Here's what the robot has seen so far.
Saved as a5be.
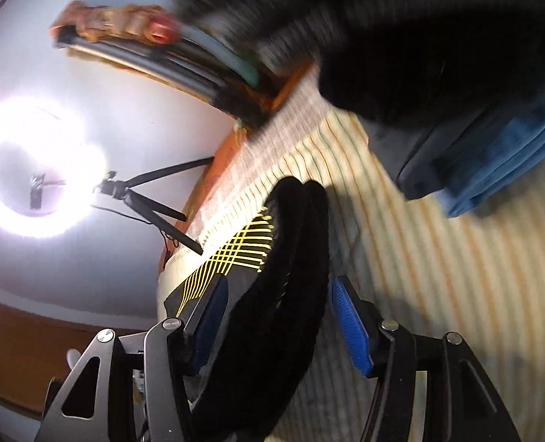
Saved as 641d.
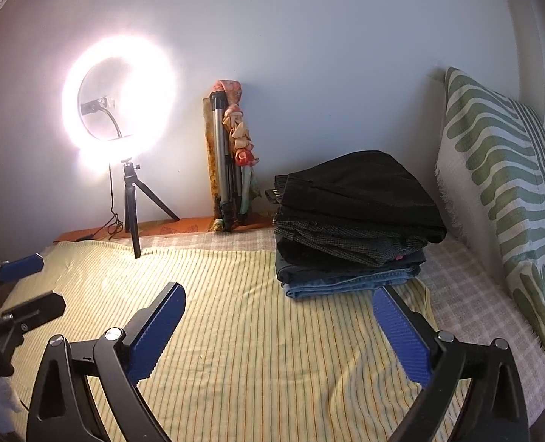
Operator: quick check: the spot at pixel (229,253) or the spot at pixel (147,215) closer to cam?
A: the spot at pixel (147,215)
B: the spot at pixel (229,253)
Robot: B: the spot at pixel (229,253)
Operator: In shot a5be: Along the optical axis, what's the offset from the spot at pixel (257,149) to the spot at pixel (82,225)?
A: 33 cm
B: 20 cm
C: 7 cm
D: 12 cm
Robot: B: 20 cm
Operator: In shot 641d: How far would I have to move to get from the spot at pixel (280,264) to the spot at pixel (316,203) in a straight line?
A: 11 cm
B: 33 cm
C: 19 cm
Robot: A: 11 cm
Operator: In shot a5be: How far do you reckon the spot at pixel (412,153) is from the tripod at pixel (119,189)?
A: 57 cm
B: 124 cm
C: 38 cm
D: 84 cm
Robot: C: 38 cm
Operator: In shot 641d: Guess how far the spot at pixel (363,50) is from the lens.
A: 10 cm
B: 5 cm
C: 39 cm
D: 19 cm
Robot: C: 39 cm
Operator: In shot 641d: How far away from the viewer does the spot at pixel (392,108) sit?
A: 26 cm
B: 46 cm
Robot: B: 46 cm
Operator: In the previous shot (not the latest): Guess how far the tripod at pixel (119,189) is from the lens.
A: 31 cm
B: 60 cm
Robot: A: 31 cm
